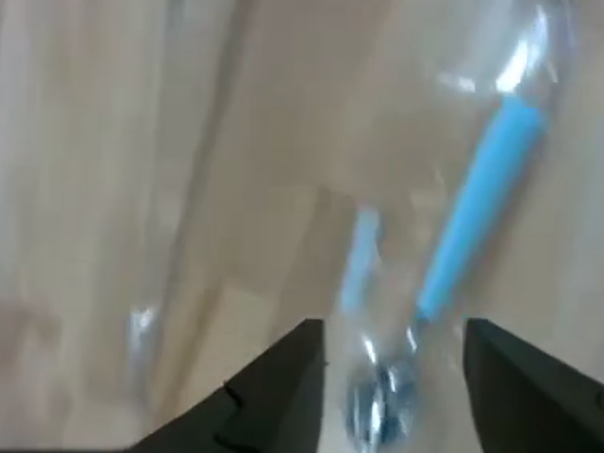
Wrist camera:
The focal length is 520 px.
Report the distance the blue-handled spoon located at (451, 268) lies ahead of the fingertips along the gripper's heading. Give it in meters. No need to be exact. 0.10
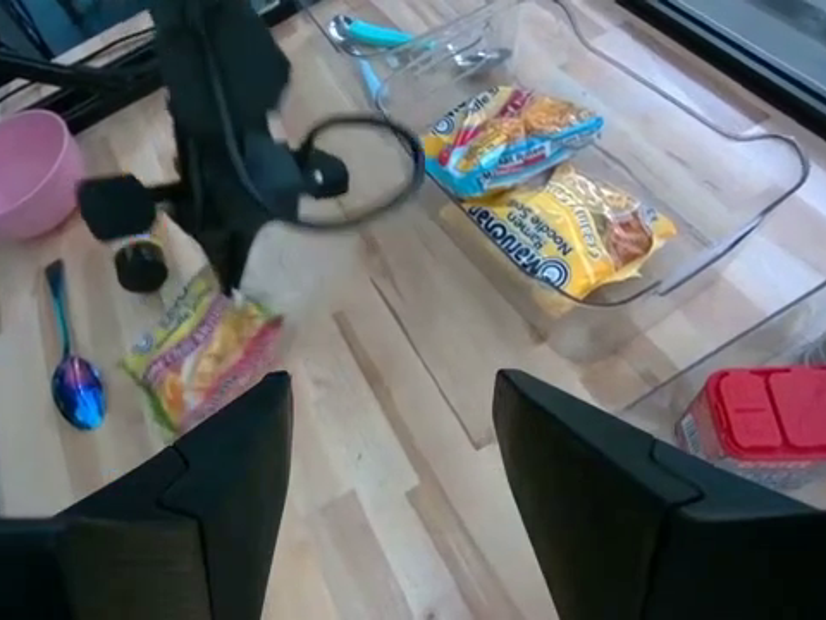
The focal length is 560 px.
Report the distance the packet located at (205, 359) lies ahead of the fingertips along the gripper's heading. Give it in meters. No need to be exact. 0.29
